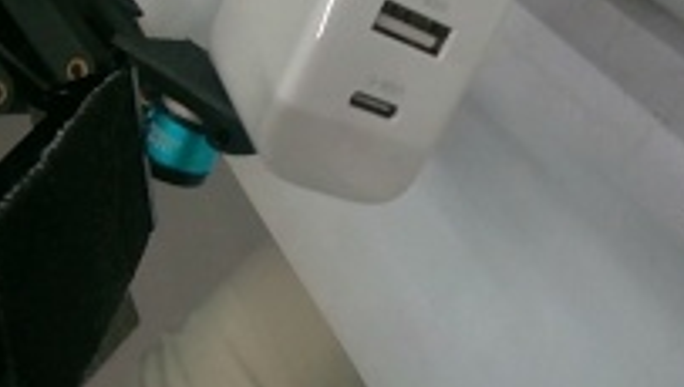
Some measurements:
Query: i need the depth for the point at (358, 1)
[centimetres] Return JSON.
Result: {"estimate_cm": 10.6}
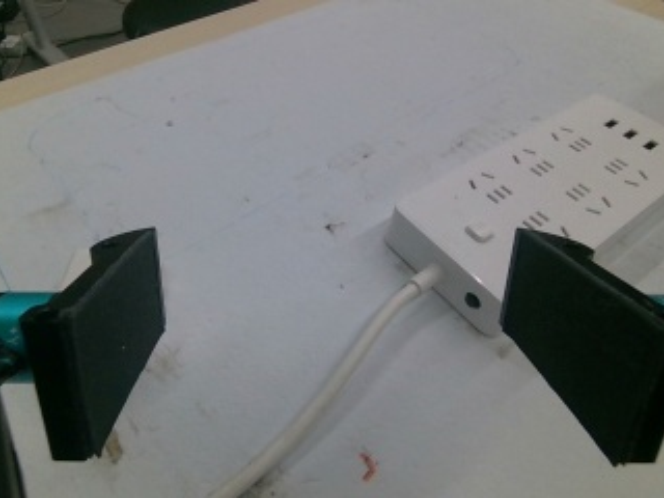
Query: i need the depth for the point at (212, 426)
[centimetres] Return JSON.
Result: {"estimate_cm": 20.0}
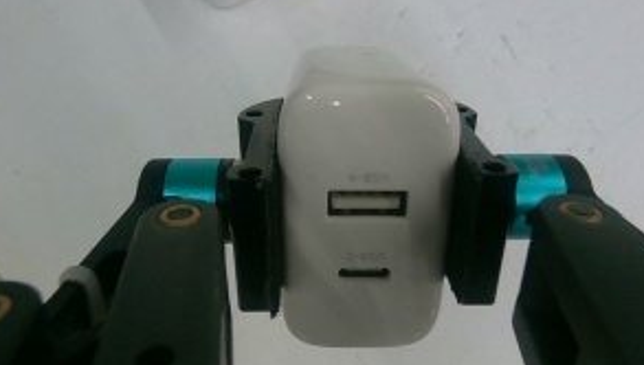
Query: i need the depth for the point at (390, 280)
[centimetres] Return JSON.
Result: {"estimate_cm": 10.0}
